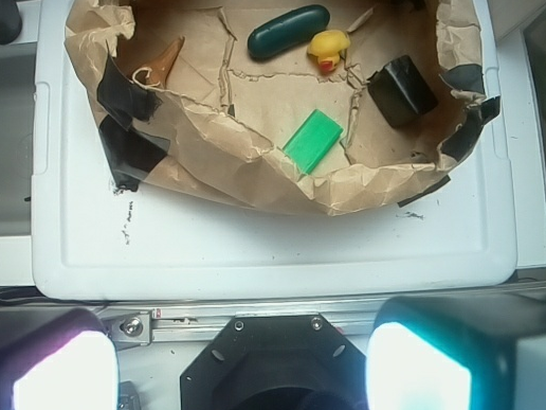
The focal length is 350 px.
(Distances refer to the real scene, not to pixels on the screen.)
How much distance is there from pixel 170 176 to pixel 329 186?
0.115m

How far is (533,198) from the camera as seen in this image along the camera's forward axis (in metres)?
0.324

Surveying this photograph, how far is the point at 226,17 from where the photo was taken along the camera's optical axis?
30.6cm

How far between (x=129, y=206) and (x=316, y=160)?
0.163 metres

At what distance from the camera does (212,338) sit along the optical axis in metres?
0.287

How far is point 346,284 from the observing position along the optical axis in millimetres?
300

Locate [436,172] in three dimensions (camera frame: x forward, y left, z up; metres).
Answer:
(0.199, -0.090, 0.018)

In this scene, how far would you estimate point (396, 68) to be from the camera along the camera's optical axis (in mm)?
272

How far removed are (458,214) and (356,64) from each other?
0.158 meters

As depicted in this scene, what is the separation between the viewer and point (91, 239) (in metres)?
0.283

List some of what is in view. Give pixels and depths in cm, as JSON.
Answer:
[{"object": "black box", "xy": [401, 90], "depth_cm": 27.2}, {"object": "brown paper-lined basin", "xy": [258, 174], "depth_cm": 18.2}, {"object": "green block", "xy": [313, 140], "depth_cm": 29.3}, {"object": "yellow duck", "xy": [329, 50], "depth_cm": 28.8}, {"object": "white board", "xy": [258, 254], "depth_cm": 29.5}, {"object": "orange-brown curved toy", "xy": [164, 56], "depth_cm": 29.0}]

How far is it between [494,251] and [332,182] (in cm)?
21.2

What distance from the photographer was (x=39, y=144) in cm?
28.6

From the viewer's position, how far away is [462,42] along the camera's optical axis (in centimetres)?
21.1

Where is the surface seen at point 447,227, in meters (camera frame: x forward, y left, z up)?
(0.313, -0.150, -0.019)
